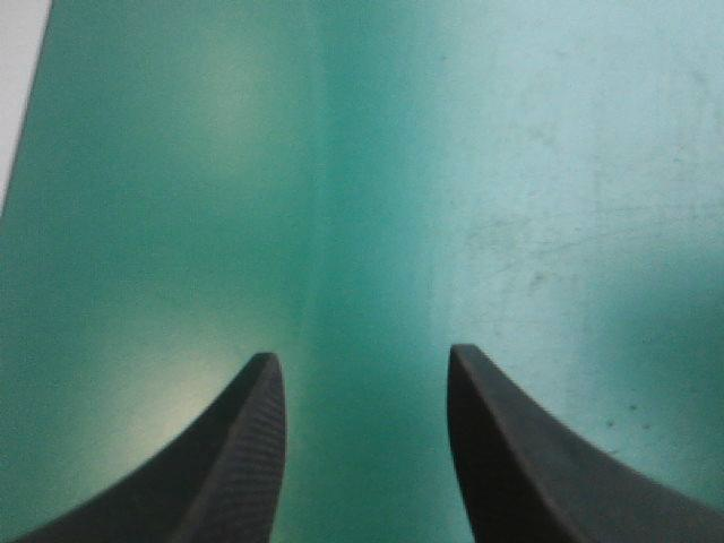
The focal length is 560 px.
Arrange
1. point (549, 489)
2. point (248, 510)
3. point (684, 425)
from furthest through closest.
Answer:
point (684, 425) > point (248, 510) > point (549, 489)

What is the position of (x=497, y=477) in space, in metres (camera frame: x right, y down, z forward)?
(0.021, 0.035, 0.083)

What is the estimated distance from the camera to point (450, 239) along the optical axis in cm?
31.6

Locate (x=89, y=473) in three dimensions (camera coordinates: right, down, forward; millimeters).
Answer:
(-146, 126, 309)

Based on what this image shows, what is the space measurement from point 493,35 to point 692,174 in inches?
5.43

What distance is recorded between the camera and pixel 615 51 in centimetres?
33.0

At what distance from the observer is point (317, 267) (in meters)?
0.322

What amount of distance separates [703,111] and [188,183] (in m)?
0.300

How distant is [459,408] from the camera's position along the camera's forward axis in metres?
0.105

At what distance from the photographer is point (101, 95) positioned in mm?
366

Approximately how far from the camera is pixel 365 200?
12.90 inches

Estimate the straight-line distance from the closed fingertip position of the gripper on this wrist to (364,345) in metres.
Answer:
0.190

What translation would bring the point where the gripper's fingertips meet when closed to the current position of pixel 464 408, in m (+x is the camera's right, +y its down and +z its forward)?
(0.018, -0.002, -0.019)

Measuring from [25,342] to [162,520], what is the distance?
1.051 feet

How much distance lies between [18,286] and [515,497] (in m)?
0.349

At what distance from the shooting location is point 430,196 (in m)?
0.323

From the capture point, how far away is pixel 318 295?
318 millimetres

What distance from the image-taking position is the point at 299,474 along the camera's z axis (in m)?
0.297

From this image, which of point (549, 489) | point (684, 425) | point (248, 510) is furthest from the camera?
point (684, 425)

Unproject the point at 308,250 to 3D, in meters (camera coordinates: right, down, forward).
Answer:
(-0.029, 0.004, 0.325)

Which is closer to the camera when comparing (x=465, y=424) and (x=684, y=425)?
(x=465, y=424)

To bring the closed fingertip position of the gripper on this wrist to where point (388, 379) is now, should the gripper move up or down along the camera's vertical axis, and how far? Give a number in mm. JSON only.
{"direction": "down", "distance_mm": 42}

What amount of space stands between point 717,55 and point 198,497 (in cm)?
36.6

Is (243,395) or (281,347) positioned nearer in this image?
(243,395)

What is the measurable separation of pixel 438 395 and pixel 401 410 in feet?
0.070

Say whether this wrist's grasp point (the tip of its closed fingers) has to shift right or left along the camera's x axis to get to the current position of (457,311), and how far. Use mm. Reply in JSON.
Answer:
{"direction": "right", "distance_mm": 53}
